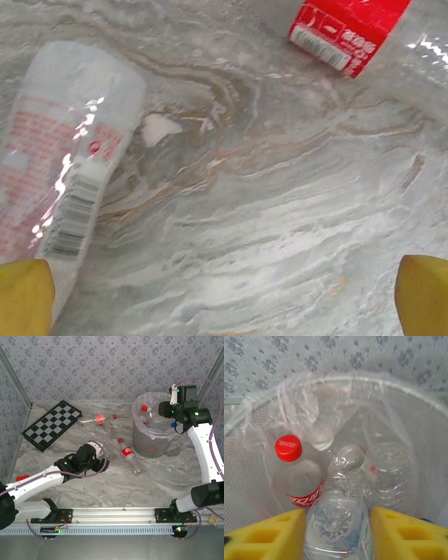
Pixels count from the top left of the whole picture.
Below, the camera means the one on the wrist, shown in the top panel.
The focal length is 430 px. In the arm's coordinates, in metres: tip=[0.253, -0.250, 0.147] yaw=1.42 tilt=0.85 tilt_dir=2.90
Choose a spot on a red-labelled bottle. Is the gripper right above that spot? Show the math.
Red-labelled bottle: pixel (358, 13)
Going straight down, the gripper lands at: (197, 293)
Offset right in the image ≈ 0.076 m
Offset up in the image ≈ 0.129 m
Image right, in the arm's axes = (cos(yaw), sin(yaw)) = (cos(1.42), sin(1.42)) = (0.150, 0.989)
Image up, in the arm's axes = (-sin(yaw), cos(yaw)) = (-0.989, 0.150)
Move = offset right · image right + offset up · image up = 0.076 · (0.150, 0.989) + 0.129 · (-0.989, 0.150) = (-0.116, 0.095) m
Target = tip + move = (0.253, -0.250) + (-0.116, 0.095) = (0.137, -0.155) m
Length of the move = √((-0.116)² + 0.095²) = 0.150 m
Lined up (within 0.02 m)? 0.150 ≥ 0.02, so no
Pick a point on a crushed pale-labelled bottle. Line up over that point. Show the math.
Crushed pale-labelled bottle: pixel (43, 176)
Going straight down, the gripper lands at: (197, 293)
Offset right in the image ≈ -0.066 m
Offset up in the image ≈ 0.044 m
Image right, in the arm's axes = (cos(yaw), sin(yaw)) = (cos(1.42), sin(1.42)) = (0.150, 0.989)
Image up, in the arm's axes = (-sin(yaw), cos(yaw)) = (-0.989, 0.150)
Move = offset right · image right + offset up · image up = -0.066 · (0.150, 0.989) + 0.044 · (-0.989, 0.150) = (-0.053, -0.059) m
Target = tip + move = (0.253, -0.250) + (-0.053, -0.059) = (0.200, -0.309) m
Length of the move = √((-0.053)² + (-0.059)²) = 0.079 m
Lined up to begin with (within 0.02 m)? 0.079 ≥ 0.02, so no
